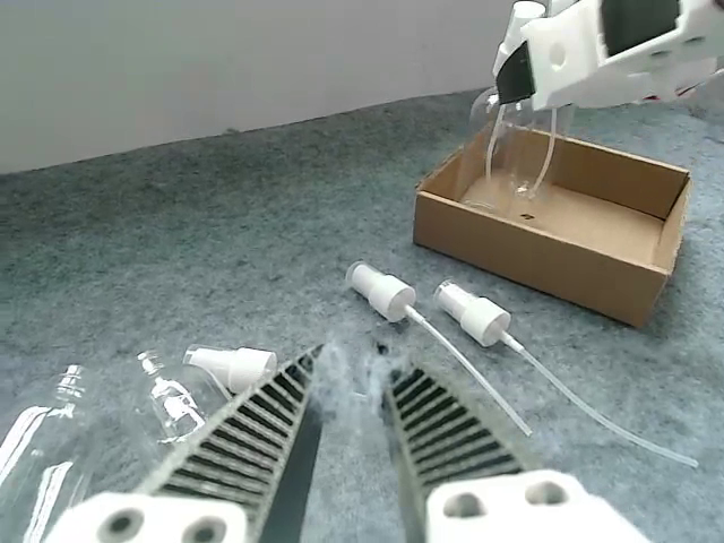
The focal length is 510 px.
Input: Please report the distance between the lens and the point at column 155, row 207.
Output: 372 millimetres.
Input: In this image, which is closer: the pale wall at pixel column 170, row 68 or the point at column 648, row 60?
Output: The point at column 648, row 60.
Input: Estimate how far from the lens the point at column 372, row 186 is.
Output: 415 millimetres.
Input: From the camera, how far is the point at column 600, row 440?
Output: 240 millimetres.
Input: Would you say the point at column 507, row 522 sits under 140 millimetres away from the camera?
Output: Yes.
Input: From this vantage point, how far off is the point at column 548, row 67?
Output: 225 millimetres.
